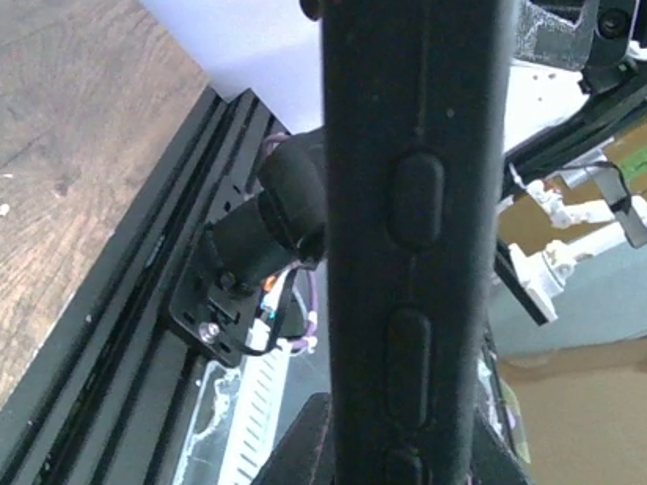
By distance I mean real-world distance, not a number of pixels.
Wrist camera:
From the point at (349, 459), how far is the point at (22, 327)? Straight line: 33 cm.
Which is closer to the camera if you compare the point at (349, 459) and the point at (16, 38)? The point at (349, 459), it seems.
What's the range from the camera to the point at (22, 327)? 35 cm from the camera.
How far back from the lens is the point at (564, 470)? Maybe 298 cm.
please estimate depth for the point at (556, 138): 73 cm from the camera.
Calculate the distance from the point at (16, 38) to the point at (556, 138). They're about 58 cm apart.
